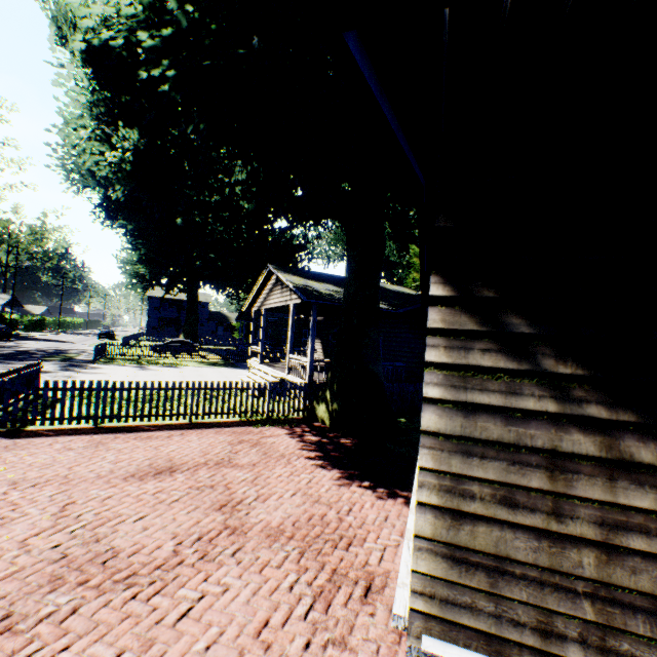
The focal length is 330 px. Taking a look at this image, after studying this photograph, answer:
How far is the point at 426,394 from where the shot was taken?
7.42ft

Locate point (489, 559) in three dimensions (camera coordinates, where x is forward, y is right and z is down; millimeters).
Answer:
(2094, 1024, 1475)

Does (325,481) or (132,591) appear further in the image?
(325,481)

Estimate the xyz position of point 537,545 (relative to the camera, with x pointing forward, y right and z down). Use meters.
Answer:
(2.02, 1.28, 1.33)

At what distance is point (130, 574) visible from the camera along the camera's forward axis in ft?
12.9

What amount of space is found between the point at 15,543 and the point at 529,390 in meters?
6.28

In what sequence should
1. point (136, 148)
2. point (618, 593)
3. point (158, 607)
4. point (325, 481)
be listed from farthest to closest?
point (136, 148)
point (325, 481)
point (158, 607)
point (618, 593)

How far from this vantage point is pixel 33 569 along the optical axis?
3887 millimetres

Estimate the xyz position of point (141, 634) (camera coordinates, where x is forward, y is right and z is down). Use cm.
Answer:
(317, -181, 296)

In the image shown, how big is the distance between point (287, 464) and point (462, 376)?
637cm

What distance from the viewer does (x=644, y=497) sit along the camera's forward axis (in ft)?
6.13

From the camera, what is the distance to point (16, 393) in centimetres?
852

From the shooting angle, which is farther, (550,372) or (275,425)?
(275,425)

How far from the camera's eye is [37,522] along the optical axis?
188 inches

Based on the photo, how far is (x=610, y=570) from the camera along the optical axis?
1.90m

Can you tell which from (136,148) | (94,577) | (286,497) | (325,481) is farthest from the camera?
(136,148)

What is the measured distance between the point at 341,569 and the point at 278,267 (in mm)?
14796

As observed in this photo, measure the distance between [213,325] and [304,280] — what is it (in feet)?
172

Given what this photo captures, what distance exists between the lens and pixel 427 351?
227 cm

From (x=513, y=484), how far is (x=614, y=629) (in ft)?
2.95

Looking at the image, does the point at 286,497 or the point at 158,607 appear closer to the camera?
the point at 158,607

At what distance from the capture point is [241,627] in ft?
10.9

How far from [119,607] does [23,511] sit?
2902 millimetres
